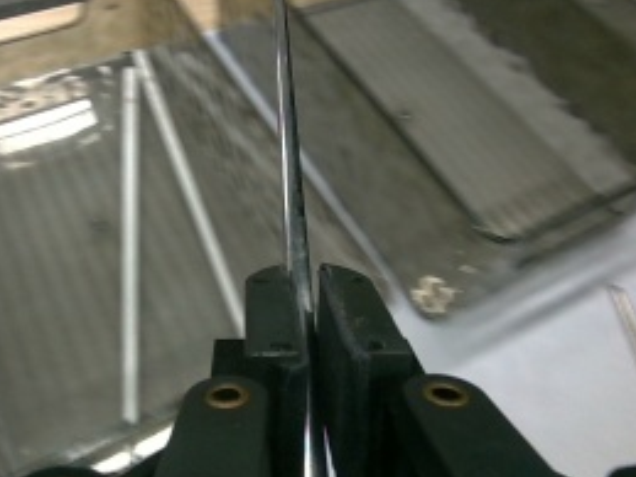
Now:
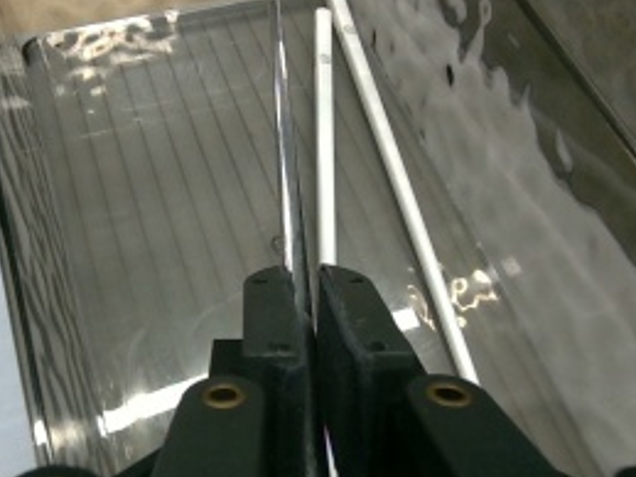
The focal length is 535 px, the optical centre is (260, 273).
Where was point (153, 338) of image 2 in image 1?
[13, 295]
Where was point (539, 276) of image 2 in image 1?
[267, 219]
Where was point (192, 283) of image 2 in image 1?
[40, 258]
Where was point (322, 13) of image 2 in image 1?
[128, 71]
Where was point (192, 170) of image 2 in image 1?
[40, 186]
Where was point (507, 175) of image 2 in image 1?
[238, 157]
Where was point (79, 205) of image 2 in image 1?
out of view
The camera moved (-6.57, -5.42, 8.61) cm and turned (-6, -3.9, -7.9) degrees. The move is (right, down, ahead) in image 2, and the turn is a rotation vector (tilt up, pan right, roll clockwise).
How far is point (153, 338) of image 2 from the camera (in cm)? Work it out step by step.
Same point in image 1: (13, 295)
Lens distortion: small
Corrected for the turn = (13, 295) rotated by (6, 3.9, 7.9) degrees = (58, 208)
Parallax in y = 208 - 338 = -130 px
Pixels from centre = 208 - 273 = -65 px
Depth = (focal length * move down - pixels from centre * move ahead) / parallax = (535 * (-5.42) - (-65) * 8.61) / (-130) = (-2899.7 - (-559.65)) / (-130) = -2340.05 / (-130) = 18.0 cm
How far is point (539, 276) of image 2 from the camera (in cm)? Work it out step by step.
Same point in image 1: (267, 219)
Lens distortion: small
Corrected for the turn = (267, 219) rotated by (6, 3.9, 7.9) degrees = (315, 165)
Parallax in x = 315 - 539 = -224 px
Pixels from centre = 315 - 260 = 55 px
Depth = (focal length * move right - pixels from centre * move ahead) / parallax = (535 * (-6.57) - 55 * 8.61) / (-224) = (-3514.95 - 473.55) / (-224) = -3988.5 / (-224) = 17.8 cm
